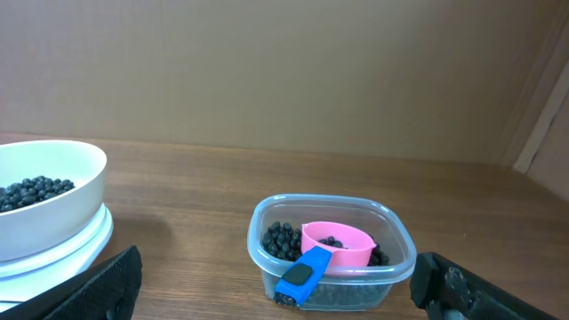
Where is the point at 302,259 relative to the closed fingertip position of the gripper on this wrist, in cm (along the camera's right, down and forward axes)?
(1.8, 4.7, 14.1)

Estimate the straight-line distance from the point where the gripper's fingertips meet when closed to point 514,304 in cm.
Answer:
6.1

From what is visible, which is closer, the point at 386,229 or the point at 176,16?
the point at 386,229

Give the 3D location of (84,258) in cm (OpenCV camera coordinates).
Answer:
(-20.7, 10.4, 29.9)

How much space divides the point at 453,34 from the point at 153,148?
63.2 centimetres

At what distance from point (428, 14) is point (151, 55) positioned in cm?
52.5

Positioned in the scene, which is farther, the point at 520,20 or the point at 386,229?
the point at 520,20

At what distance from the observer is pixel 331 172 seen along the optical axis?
56.2 centimetres

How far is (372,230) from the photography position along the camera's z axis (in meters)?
0.34

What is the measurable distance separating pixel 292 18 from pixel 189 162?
0.33 meters

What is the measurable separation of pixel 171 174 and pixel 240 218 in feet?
0.58

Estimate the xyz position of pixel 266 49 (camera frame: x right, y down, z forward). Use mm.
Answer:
(-29, -210, 548)

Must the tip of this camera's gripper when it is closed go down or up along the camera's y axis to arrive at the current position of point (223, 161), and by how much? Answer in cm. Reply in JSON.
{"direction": "up", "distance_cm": 3.1}

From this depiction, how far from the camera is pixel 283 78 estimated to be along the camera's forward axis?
573 mm

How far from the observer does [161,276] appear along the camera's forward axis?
31.2 cm

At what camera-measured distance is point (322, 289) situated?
0.846ft

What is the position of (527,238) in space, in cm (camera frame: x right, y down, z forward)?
(36.1, 11.6, 41.9)

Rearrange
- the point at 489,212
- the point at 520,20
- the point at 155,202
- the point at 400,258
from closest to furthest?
the point at 400,258 < the point at 155,202 < the point at 489,212 < the point at 520,20

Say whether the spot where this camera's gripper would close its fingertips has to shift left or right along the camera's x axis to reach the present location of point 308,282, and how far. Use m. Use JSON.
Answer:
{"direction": "right", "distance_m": 0.019}

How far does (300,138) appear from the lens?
63.0cm

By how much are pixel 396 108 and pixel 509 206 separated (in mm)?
266

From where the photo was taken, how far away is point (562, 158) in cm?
55.3

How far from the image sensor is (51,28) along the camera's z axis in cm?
53.6

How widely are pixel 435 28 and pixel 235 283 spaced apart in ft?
1.80

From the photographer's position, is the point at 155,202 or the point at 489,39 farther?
the point at 489,39

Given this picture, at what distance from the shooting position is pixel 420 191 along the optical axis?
51.9 centimetres

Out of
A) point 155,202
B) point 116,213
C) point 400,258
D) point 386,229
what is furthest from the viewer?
point 155,202
